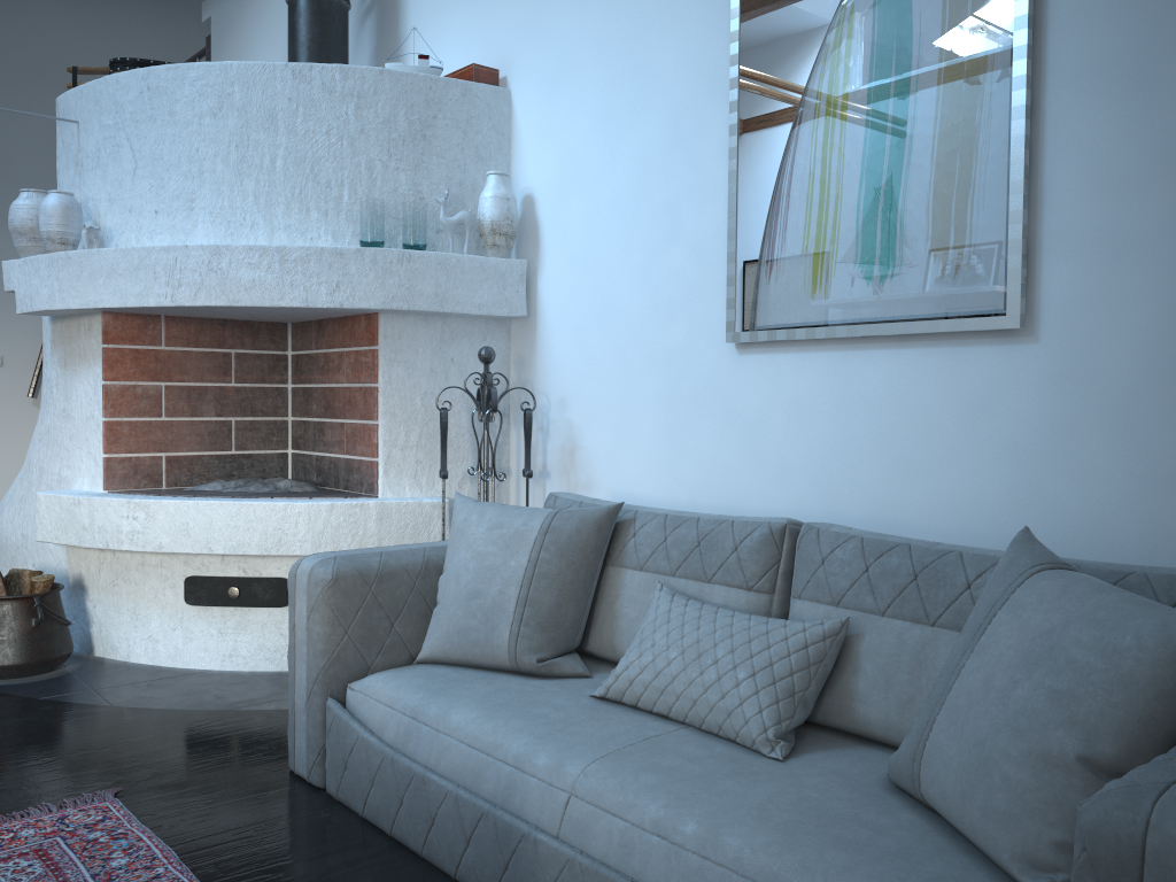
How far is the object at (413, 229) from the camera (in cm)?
388.0
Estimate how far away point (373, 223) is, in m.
3.769
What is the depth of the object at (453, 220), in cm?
393.9
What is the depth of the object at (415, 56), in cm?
408.3
